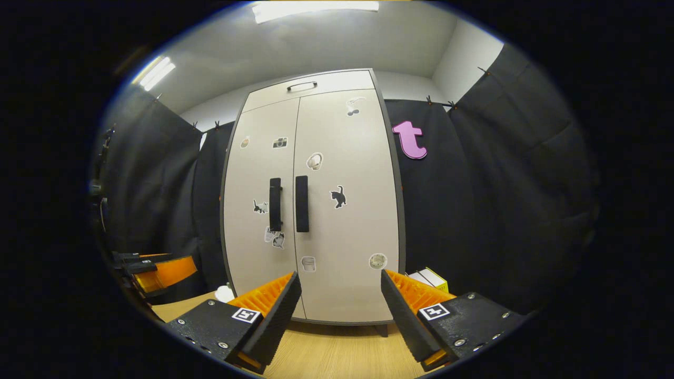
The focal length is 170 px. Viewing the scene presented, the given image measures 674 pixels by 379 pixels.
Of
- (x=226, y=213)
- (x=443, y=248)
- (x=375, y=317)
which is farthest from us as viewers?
(x=443, y=248)

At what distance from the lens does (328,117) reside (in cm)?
45.0

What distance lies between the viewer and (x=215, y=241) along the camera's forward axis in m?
0.73

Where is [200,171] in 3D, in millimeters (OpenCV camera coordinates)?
(-775, -141, 704)

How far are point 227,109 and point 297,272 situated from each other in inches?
84.16

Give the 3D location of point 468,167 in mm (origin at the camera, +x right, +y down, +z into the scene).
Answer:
(799, -182, 790)

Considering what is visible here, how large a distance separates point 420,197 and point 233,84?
2.58 meters

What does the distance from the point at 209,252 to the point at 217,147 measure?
696 mm

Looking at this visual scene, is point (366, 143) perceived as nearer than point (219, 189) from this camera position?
Yes

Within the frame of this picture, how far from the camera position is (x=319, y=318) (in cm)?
34.0

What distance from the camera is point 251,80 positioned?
1.53 metres

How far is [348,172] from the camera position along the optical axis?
0.41m

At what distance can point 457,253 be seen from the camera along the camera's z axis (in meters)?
0.71

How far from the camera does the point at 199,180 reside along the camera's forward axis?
27.63 inches

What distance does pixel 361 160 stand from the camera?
1.346 ft

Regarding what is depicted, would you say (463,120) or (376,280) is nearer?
(376,280)

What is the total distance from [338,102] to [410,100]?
846 millimetres

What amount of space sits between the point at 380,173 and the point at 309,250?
27.4cm

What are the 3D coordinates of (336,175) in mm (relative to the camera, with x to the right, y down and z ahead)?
(-5, -51, 411)

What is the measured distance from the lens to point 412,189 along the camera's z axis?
83.0cm

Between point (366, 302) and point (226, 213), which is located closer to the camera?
point (366, 302)

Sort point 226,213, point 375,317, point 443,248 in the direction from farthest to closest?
point 443,248, point 226,213, point 375,317

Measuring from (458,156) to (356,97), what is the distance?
77.5cm
